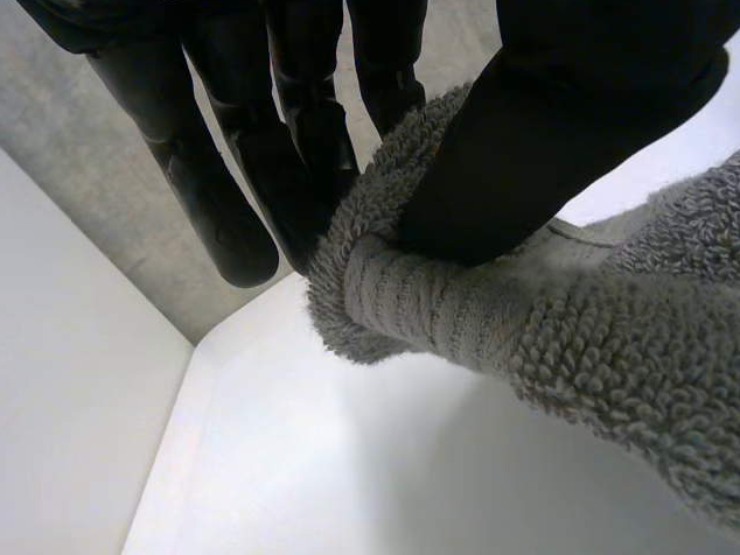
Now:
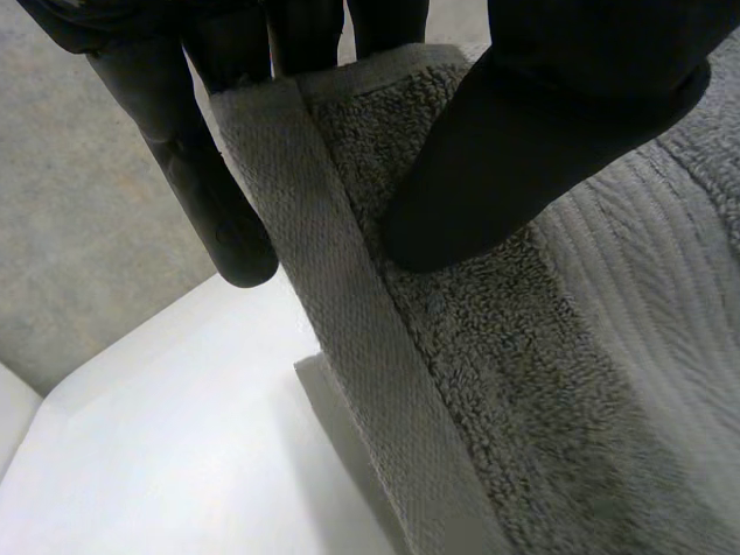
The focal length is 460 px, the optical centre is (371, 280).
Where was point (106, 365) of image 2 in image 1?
[246, 321]
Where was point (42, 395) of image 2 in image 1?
[193, 344]
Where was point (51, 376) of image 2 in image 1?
[200, 327]
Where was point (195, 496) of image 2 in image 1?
[348, 449]
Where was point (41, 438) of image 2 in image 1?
[198, 382]
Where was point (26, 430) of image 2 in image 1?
[184, 373]
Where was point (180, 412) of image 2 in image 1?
[323, 370]
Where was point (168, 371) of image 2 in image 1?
[306, 330]
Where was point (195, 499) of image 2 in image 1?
[348, 453]
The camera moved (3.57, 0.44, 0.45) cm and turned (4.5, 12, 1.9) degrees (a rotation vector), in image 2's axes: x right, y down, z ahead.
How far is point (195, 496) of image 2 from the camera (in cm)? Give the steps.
In image 1: (348, 449)
Lens distortion: small
With the camera's turn undone = (348, 449) rotated by (-4.5, -12, -1.9) degrees = (253, 500)
Parallax in x = 253 − 195 = 58 px
Pixels from centre = 253 − 371 = -118 px
Depth = (focal length × move right − pixels from centre × move ahead) ÷ parallax = (460 × 3.57 − (-118) × 0.45) ÷ 58 = (1642.2 − (-53.1)) ÷ 58 = 1695.3 ÷ 58 = 29.2 cm
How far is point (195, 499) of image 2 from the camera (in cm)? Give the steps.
In image 1: (348, 453)
Lens distortion: small
With the camera's turn undone = (348, 453) rotated by (-4.5, -12, -1.9) degrees = (253, 505)
Parallax in x = 253 − 195 = 58 px
Pixels from centre = 253 − 371 = -118 px
Depth = (focal length × move right − pixels from centre × move ahead) ÷ parallax = (460 × 3.57 − (-118) × 0.45) ÷ 58 = (1642.2 − (-53.1)) ÷ 58 = 1695.3 ÷ 58 = 29.2 cm
